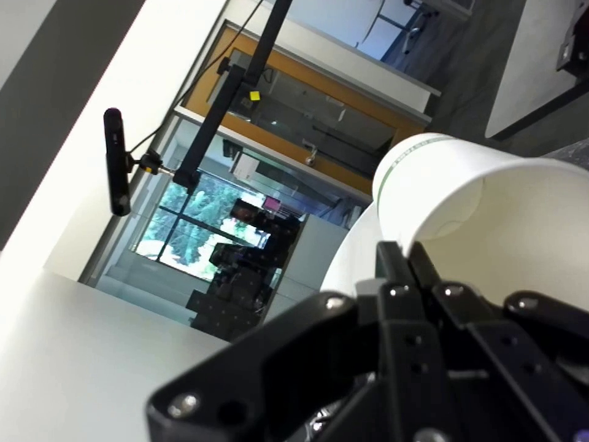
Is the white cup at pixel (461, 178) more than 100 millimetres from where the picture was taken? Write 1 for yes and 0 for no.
1

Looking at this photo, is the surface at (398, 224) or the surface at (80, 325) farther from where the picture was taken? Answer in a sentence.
Measured from the camera, the farther of the surface at (398, 224) and the surface at (80, 325) is the surface at (80, 325).

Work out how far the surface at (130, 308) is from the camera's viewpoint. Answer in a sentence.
The camera is separated from the surface at (130, 308) by 1839 millimetres.

